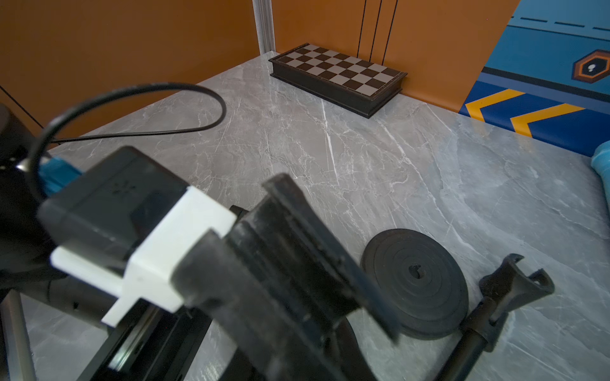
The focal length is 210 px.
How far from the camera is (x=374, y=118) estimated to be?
45.4cm

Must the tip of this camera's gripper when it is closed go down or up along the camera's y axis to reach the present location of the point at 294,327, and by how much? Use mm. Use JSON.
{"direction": "up", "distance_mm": 18}

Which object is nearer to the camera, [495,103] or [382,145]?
[382,145]

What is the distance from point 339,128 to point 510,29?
32.6 cm

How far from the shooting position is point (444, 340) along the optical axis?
0.213 metres

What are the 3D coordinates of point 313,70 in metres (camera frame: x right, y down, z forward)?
(0.037, -0.266, 0.525)

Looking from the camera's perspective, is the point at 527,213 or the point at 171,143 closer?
the point at 527,213

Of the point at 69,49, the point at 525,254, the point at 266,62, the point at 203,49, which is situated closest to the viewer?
the point at 525,254

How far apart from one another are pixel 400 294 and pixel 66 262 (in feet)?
0.820

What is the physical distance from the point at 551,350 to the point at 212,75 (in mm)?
818

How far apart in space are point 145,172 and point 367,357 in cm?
24.1

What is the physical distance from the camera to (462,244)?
275mm

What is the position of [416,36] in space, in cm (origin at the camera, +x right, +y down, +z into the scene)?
(25.6, -30.1, 46.2)

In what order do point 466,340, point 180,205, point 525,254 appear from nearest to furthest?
point 180,205 → point 466,340 → point 525,254

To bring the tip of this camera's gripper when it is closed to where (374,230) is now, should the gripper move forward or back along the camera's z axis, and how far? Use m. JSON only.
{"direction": "forward", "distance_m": 0.196}

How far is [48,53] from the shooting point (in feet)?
1.317

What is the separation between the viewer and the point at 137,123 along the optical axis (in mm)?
473

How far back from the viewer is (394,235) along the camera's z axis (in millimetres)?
264

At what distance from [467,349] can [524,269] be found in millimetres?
139

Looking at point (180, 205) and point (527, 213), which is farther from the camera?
point (527, 213)

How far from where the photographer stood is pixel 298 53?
0.589 m

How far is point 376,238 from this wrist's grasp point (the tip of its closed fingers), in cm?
19.8

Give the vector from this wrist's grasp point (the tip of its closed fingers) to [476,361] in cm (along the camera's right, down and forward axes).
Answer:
(15.6, 9.3, 9.3)

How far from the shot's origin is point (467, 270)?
0.254 m

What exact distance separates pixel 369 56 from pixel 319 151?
33.1cm

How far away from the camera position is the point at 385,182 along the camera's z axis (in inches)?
13.55

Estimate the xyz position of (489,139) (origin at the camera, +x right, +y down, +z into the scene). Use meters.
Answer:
(0.359, -0.081, 0.400)
